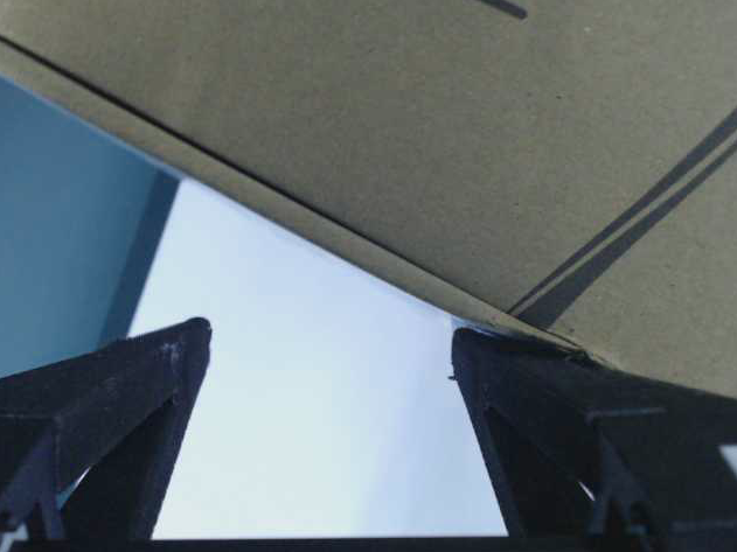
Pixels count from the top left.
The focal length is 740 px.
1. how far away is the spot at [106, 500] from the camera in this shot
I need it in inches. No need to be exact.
roughly 5 inches
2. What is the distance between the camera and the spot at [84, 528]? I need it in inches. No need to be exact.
roughly 5 inches
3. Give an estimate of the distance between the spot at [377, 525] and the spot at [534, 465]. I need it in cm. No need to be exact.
roughly 25 centimeters
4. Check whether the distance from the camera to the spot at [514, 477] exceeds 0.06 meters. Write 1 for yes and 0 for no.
1
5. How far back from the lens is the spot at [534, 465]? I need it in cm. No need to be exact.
roughly 13 centimeters
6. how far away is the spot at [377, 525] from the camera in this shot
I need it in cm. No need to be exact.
roughly 36 centimeters
